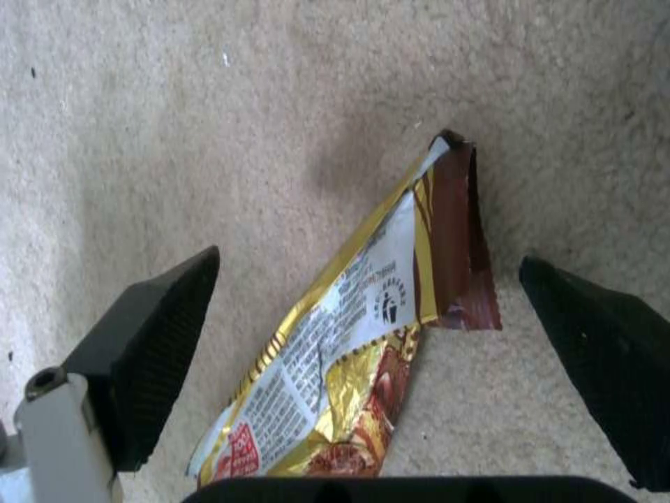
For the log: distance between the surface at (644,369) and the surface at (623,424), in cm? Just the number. 1.2
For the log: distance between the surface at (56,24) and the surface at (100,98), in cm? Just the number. 7.8
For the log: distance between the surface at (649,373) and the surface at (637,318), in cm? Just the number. 1.2
